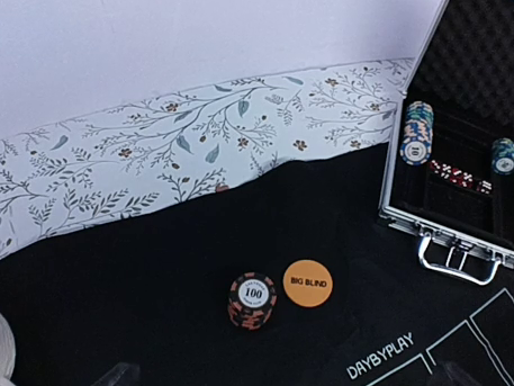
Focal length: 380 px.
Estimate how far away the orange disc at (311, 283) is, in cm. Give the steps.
True size ≈ 4.7 cm
Edge pixels: (283, 283), (332, 283)
Size in pixels = 332 − 283 = 49 px
Depth = focal length × true size / size in pixels = 380 × 4.7 / 49 = 36.4 cm
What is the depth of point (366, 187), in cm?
44.4
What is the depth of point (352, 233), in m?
0.404
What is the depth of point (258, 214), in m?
0.401
